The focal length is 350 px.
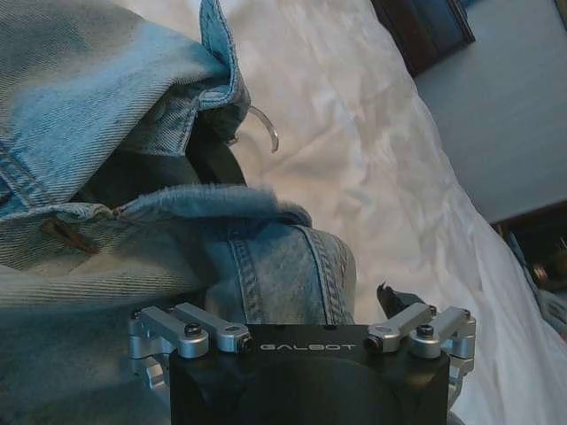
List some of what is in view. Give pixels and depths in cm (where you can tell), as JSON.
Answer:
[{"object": "curved wire hook", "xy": [272, 130]}, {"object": "folded denim", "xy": [106, 115], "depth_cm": 16.7}]

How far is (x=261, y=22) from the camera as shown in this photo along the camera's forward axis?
1.519 ft

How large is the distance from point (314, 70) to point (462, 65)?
2.941m

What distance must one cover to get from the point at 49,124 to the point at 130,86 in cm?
4.3

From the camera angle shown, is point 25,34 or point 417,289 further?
point 417,289

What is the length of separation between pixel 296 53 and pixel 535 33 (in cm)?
305.9

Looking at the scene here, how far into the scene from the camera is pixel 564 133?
9.118 feet

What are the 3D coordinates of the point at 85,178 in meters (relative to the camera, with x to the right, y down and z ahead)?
(-0.089, -0.017, 0.160)

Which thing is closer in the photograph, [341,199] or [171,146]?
[171,146]

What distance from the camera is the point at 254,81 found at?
41.4cm

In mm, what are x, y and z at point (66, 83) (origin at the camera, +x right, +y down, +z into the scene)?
(-108, -68, 176)

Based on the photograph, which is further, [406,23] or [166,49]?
[406,23]

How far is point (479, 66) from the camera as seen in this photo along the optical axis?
2.818m

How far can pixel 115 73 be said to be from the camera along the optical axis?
7.20 inches

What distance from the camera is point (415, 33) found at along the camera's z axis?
2.536m

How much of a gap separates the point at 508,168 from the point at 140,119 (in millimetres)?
3573

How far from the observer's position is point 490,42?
107.42 inches

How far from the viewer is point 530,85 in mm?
2740
